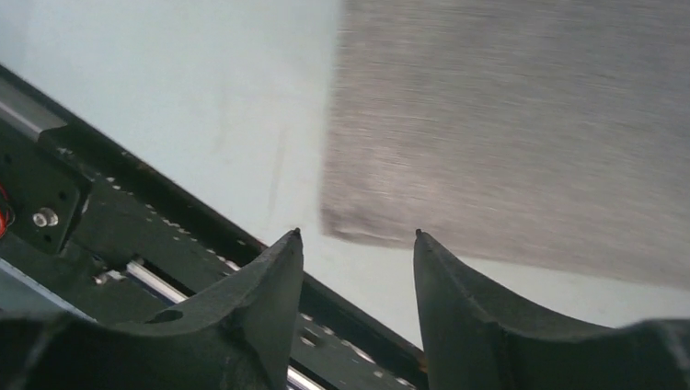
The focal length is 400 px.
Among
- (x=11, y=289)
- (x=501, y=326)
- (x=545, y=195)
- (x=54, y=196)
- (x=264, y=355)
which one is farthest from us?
(x=11, y=289)

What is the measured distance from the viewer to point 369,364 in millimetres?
272

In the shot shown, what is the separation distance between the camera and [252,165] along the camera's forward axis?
23.7 centimetres

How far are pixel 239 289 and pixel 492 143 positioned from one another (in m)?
0.158

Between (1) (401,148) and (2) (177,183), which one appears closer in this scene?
(1) (401,148)

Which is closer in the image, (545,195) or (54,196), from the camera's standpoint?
(545,195)

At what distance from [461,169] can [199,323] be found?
0.170 meters

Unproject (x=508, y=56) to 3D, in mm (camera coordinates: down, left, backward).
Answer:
(-67, -78, -187)

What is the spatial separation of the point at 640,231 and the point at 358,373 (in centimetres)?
19.6

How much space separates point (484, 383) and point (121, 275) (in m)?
0.286

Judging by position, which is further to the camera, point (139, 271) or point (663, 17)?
point (139, 271)

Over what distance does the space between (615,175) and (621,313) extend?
87 mm

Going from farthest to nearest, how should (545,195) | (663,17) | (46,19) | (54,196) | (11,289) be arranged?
(11,289) > (54,196) > (46,19) > (545,195) > (663,17)

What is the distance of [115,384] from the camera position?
0.042 meters

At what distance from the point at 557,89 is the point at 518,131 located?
0.085ft

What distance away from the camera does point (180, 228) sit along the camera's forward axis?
0.864ft

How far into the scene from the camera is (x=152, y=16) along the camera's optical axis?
21.8 centimetres

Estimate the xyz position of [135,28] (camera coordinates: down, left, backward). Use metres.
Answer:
(-0.092, 0.115, -0.222)

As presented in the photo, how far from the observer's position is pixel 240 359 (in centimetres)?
7.3

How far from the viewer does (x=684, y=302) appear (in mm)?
211

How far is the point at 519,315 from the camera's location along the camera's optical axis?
7.4 centimetres

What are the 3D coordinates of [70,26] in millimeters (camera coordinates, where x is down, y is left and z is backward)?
(-96, 156, -230)

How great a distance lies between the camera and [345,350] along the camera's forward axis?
27.2 cm
